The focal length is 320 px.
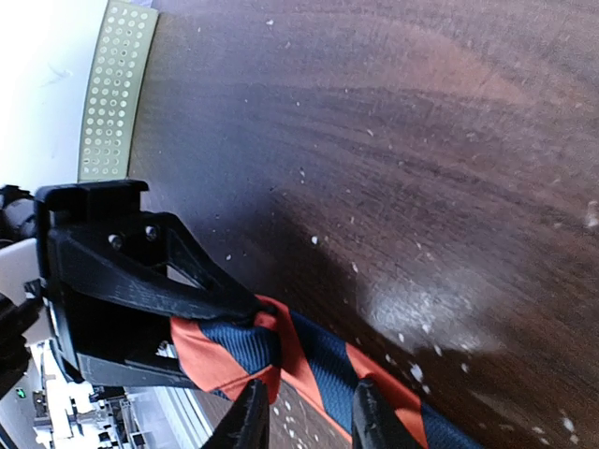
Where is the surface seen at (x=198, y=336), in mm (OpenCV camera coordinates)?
(-36, 39, 100)

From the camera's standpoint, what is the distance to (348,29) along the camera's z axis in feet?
0.347

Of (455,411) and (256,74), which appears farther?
(256,74)

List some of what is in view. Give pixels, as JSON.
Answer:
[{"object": "tie", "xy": [374, 375]}]

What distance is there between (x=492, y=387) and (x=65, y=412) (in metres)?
3.651

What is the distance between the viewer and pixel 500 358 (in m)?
0.067

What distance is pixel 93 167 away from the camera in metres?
0.397

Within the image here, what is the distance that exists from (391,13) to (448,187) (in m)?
0.064

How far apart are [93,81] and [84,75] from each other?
21.7 centimetres

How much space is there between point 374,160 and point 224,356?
0.082 meters

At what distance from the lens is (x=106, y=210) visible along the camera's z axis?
133 mm

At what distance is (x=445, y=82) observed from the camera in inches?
3.11

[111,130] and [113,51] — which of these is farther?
[111,130]

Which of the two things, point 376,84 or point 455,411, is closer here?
point 455,411

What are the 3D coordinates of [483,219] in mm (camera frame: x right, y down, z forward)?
(46, -1, 73)

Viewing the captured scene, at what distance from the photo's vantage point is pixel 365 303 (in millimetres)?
103

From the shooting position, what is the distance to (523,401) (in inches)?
2.39

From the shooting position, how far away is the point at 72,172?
55.1cm
